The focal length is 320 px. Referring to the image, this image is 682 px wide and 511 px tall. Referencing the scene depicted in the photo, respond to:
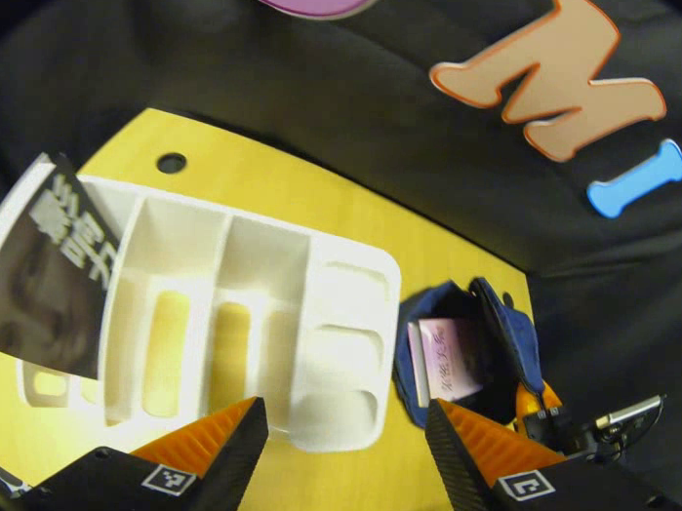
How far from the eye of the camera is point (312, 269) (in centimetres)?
29.8

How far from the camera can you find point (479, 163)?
512 millimetres

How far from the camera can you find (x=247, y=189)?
53.5cm

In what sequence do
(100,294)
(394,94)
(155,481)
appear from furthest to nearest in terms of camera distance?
(394,94), (100,294), (155,481)

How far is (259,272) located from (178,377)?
19.0 cm

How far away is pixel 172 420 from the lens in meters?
0.30

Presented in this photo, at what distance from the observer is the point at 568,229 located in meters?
0.63

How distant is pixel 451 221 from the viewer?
0.73 meters

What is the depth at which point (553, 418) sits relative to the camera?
31.0 centimetres

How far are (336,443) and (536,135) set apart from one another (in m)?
0.56

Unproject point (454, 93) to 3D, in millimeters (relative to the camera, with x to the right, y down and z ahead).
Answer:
(158, -270, 374)

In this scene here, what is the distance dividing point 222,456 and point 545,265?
1.00 m

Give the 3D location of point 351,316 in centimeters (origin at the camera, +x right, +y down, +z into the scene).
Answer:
(1.0, 6.8, 30.1)

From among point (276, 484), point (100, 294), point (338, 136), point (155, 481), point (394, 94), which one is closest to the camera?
point (155, 481)

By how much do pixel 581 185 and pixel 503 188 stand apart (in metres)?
0.17

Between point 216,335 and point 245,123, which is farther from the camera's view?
point 245,123

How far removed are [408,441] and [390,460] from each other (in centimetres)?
5.2

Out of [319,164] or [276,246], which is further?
[319,164]

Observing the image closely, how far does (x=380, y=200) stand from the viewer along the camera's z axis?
2.281ft

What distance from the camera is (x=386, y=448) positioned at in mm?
415

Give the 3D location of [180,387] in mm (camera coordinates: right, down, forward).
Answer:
(-208, 185, 326)

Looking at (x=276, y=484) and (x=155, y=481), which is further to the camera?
(x=276, y=484)

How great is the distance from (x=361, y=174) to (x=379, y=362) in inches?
18.12
